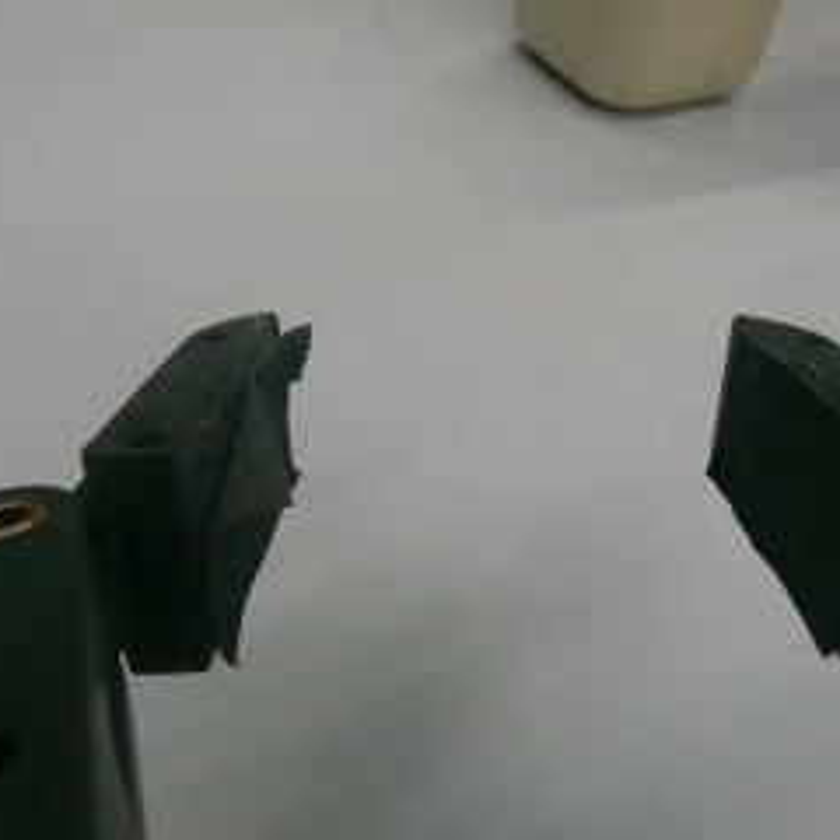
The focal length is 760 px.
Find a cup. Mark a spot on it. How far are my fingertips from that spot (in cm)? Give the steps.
Where the fingertips would meet: at (499, 387), depth ~ 10.8 cm
Cup: at (645, 50), depth ~ 26.3 cm
Ahead = object depth - fingertip depth = 26.3 - 10.8 = 15.5 cm
Right of the fingertips ~ 5.8 cm
Down from the fingertips ~ -12.4 cm
Straight-line distance = sqrt(ahead**2 + right**2 + down**2) = sqrt(15.5**2 + 5.8**2 + (-12.4)**2) = 20.7 cm
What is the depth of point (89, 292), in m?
0.187
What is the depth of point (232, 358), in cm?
9.2
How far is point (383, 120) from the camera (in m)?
0.261
